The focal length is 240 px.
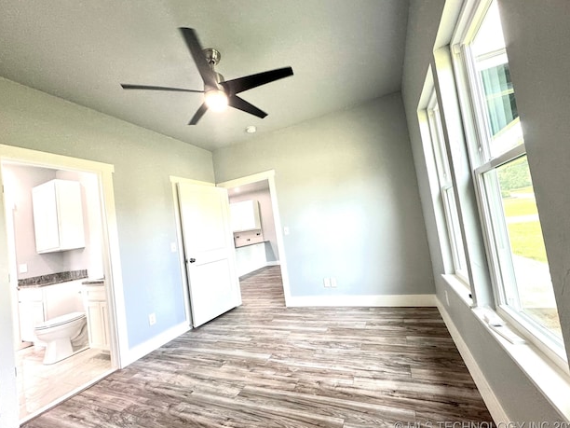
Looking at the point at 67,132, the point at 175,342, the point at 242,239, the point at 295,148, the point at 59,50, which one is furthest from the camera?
the point at 242,239

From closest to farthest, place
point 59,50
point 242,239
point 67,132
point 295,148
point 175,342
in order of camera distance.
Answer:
point 59,50
point 67,132
point 175,342
point 295,148
point 242,239

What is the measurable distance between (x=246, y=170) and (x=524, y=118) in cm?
347

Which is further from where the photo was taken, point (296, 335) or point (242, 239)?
point (242, 239)

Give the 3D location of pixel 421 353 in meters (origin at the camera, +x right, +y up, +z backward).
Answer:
(1.11, -1.14, -1.92)

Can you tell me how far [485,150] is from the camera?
123 centimetres

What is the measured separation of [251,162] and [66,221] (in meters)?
2.65

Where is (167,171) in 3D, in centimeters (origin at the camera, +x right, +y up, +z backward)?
(-161, 59, -329)

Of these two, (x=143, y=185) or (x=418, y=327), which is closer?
(x=418, y=327)

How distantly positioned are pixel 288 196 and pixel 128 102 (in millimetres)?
2188

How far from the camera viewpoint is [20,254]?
132 inches

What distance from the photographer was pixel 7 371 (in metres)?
1.70

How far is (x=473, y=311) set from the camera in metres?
1.37

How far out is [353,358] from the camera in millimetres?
2009

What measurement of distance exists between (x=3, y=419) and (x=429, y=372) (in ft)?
9.82

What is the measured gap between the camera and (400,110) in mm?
3003

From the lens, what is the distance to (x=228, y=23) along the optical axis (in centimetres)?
171

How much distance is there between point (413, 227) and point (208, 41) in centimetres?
286

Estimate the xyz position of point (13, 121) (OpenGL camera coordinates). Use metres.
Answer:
(-2.17, 0.74, -1.93)

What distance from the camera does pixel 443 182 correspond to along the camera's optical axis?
2.09 m

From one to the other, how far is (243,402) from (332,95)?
10.2 feet

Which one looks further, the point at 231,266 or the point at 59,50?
the point at 231,266

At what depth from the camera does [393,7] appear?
1.73 metres
